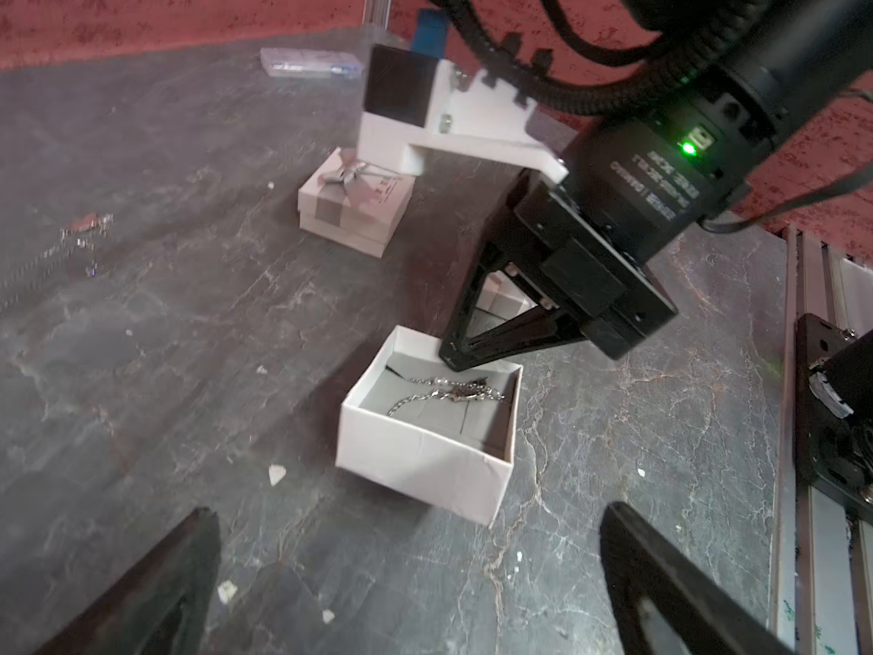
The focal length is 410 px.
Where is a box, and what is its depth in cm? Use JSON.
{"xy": [440, 451], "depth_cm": 17.1}
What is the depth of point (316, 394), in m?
0.243
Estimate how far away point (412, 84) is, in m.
0.167
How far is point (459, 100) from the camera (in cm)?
16.9
